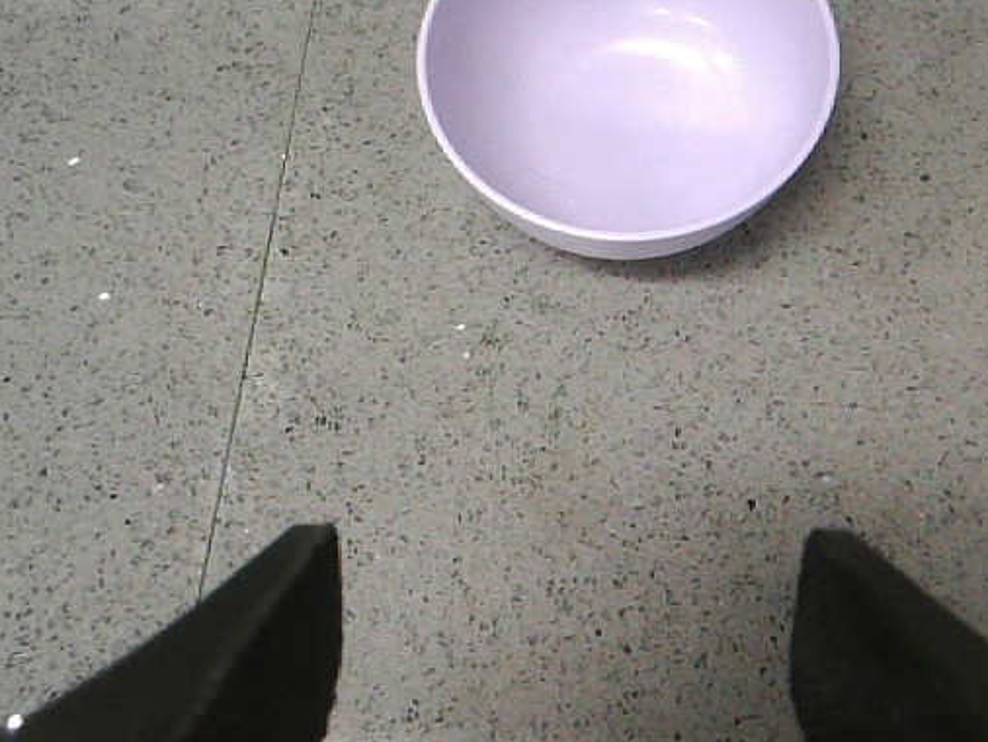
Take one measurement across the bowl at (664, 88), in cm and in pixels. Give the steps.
True size ≈ 13.0 cm
Opposite edges: (420, 88), (836, 88)
Size in the image = 836 − 420 = 416 px
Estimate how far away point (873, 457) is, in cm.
32.3
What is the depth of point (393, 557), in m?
0.315
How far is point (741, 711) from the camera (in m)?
0.297
